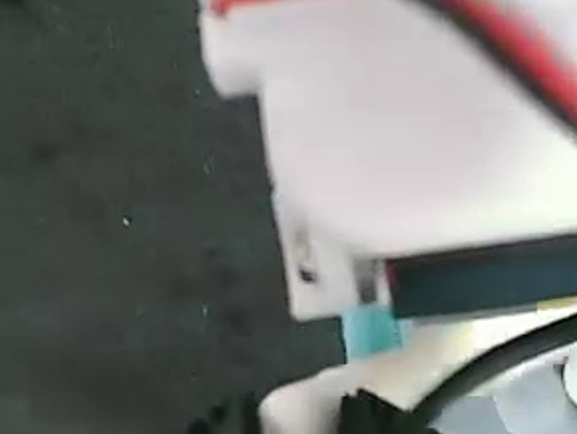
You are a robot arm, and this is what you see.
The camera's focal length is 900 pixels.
Input: Please tell me the depth of the spot at (40, 48) as seen from the camera. [cm]
Output: 30.1 cm
Input: how far away is the spot at (190, 401) from the camera in this shot
[cm]
Output: 27.1 cm
Input: Distance from the spot at (142, 156) to the spot at (359, 84), in cm?
Output: 21.8 cm
Input: More than 20 cm between the camera and the spot at (359, 84)?
Output: no
Input: Let me know the depth of the spot at (30, 327). [cm]
Output: 26.9 cm
Input: quick q: the spot at (142, 156) under 20 cm from the cam?
Output: no
